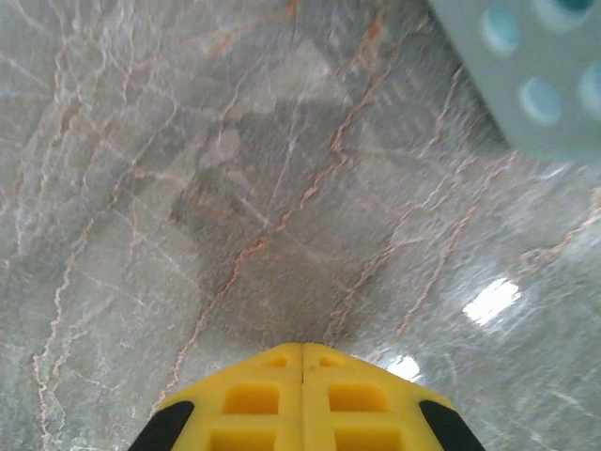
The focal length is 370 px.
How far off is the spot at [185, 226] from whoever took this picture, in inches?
The spot at [185, 226] sits about 3.6 inches away.
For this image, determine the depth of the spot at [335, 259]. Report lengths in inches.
Close to 3.8 inches.
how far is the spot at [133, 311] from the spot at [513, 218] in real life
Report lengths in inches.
I'd say 4.0 inches.
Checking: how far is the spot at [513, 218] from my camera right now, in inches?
It's 3.7 inches away.
